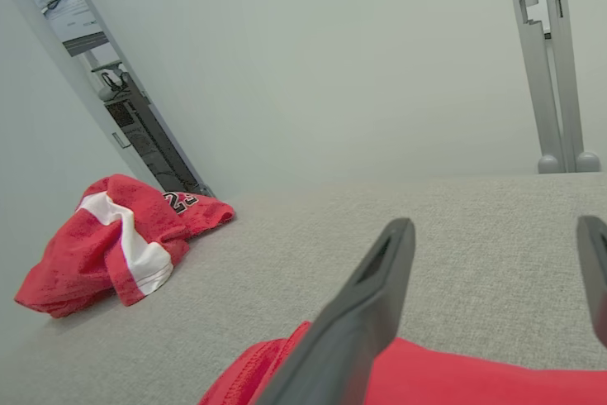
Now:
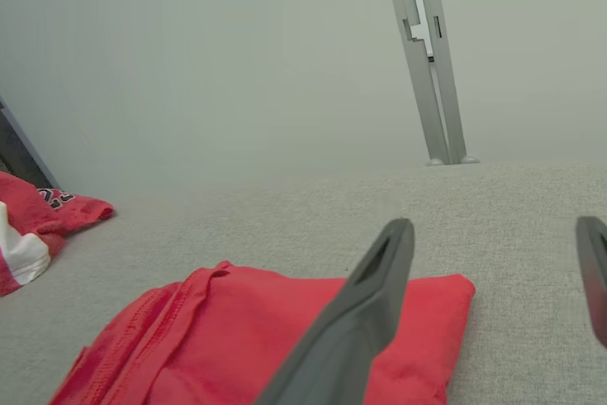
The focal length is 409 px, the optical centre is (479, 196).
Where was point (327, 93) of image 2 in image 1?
[435, 86]
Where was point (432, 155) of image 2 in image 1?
[544, 151]
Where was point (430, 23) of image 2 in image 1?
[550, 1]
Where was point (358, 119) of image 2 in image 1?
[467, 112]
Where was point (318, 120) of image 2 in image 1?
[425, 114]
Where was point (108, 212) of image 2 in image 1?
[228, 215]
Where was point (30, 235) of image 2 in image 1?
[154, 244]
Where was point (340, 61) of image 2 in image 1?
[449, 50]
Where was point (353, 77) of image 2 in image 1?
[462, 67]
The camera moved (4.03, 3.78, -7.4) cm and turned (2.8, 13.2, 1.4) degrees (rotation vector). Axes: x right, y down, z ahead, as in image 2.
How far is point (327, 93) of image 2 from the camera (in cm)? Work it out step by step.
Same point in image 1: (435, 86)
Lens distortion: small
Corrected for the turn = (435, 86) rotated by (-2.8, -13.2, -1.4) degrees = (334, 104)
Shift in y = 104 − 93 = 11 px
Pixels from centre = 104 − 196 = -92 px
Depth = (focal length × move down − pixels from centre × move ahead) ÷ shift = (409 × 3.78 − (-92) × (-7.4)) ÷ 11 = (1546.02 − 680.8) ÷ 11 = 865.22 ÷ 11 = 78.7 cm
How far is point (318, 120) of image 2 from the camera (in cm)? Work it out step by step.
Same point in image 1: (425, 114)
Lens distortion: small
Corrected for the turn = (425, 114) rotated by (-2.8, -13.2, -1.4) degrees = (323, 133)
Shift in y = 133 − 120 = 13 px
Pixels from centre = 133 − 196 = -63 px
Depth = (focal length × move down − pixels from centre × move ahead) ÷ shift = (409 × 3.78 − (-63) × (-7.4)) ÷ 13 = (1546.02 − 466.2) ÷ 13 = 1079.82 ÷ 13 = 83.1 cm
